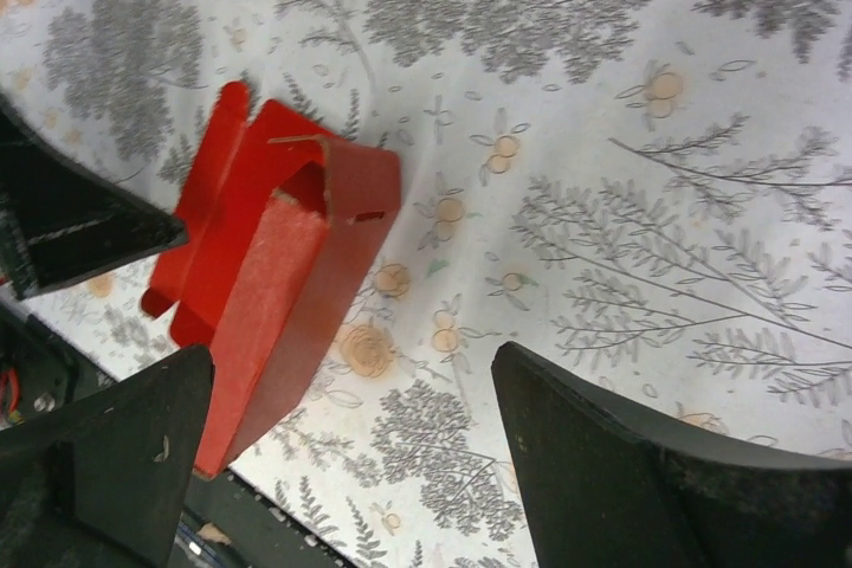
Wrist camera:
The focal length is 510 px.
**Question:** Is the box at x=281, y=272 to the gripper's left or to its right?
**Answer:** Left.

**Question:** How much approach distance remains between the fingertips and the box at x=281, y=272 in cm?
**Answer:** 3.9 centimeters.

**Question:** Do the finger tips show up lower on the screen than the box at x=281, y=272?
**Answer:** Yes.

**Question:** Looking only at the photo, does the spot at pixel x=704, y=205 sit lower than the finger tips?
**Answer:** No.

